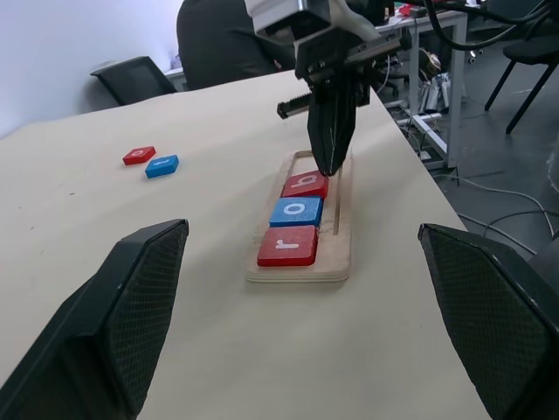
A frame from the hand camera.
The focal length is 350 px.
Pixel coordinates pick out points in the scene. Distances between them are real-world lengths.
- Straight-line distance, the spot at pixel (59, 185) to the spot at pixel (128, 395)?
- 41.6 cm
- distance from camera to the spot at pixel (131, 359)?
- 6.4 cm
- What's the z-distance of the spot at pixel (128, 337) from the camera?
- 6.3 cm
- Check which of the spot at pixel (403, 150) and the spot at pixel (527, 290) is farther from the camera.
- the spot at pixel (403, 150)
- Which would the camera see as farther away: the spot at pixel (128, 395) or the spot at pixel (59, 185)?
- the spot at pixel (59, 185)
